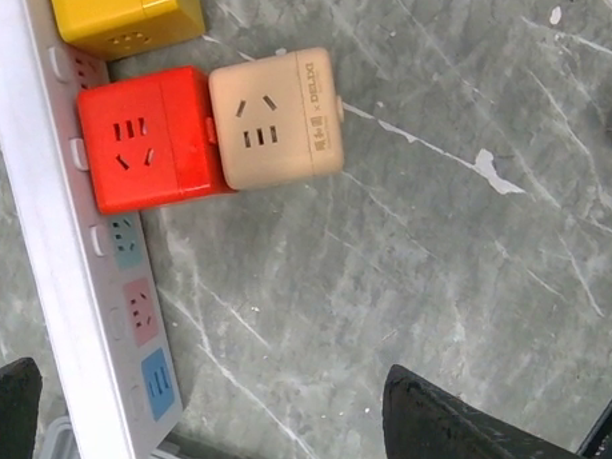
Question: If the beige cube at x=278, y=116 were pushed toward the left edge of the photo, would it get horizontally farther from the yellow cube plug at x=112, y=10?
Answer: no

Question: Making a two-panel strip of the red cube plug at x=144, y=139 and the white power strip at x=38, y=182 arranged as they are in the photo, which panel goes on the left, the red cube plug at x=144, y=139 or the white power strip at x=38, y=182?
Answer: the white power strip

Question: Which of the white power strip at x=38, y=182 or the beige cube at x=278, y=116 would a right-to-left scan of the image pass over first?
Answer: the beige cube

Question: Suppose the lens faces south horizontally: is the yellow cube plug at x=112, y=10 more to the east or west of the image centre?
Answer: east

